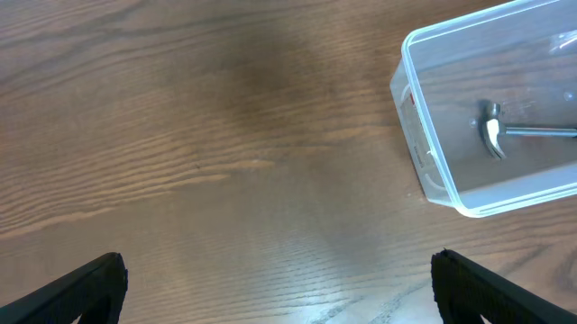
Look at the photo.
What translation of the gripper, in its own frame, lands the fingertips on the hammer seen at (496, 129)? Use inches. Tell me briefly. Shift 10.0 inches right, 1.9 inches down and 10.6 inches forward.
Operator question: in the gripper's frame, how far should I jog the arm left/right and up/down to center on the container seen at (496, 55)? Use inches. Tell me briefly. Shift 10.4 inches right and 1.3 inches up.
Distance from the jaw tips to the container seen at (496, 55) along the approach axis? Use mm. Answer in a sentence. The container seen at (496, 55) lies ahead of the gripper tips, along the gripper axis, by 323 millimeters.
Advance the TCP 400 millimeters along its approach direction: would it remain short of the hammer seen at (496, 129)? No.
